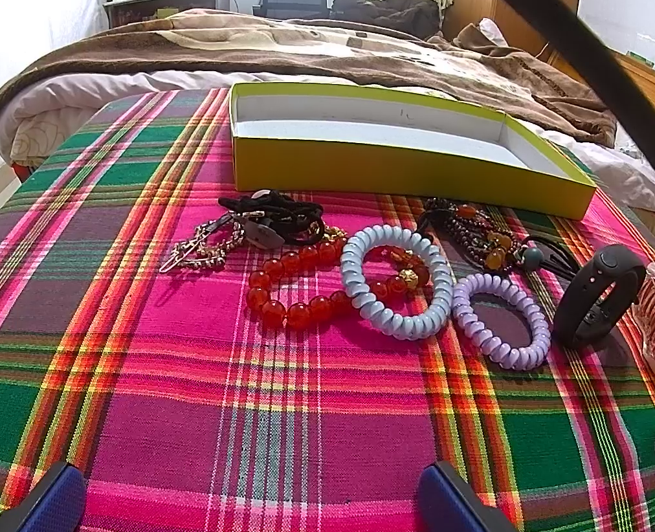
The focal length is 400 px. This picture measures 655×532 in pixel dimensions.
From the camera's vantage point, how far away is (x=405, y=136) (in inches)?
13.45

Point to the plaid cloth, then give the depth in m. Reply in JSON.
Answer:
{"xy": [258, 415], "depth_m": 0.121}

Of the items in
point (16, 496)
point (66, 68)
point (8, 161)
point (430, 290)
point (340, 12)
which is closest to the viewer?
point (16, 496)

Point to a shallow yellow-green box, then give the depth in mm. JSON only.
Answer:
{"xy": [388, 169], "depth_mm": 237}

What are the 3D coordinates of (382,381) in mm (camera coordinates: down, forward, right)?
(41, 139, 21)

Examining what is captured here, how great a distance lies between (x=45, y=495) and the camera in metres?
0.07

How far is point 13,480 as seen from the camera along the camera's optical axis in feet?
0.27

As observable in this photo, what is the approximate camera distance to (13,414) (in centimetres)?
10.1

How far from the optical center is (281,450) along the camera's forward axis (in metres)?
0.11

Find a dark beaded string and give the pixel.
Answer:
(472, 233)

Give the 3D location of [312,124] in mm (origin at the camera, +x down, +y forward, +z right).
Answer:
(-124, 334, -9)

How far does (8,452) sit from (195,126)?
29.3 cm

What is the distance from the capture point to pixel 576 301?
0.503ft

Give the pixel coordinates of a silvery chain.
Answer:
(203, 250)

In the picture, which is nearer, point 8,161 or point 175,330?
point 175,330

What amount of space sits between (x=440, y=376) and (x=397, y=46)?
1.53m

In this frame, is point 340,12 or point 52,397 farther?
point 340,12

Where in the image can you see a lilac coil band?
(504,318)

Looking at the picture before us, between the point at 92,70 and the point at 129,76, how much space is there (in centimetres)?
8.3

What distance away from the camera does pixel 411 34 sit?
2.19 metres

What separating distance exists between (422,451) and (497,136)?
1.204 ft

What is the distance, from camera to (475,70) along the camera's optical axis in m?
1.33

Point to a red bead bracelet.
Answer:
(297, 285)
